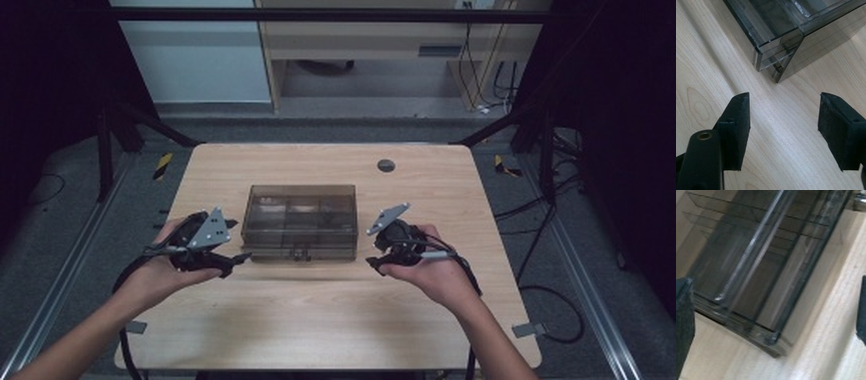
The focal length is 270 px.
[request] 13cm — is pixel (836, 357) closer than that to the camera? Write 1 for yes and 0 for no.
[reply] 0
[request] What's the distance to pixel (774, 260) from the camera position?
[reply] Roughly 17.3cm.
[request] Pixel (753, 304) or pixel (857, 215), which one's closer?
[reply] Pixel (753, 304).
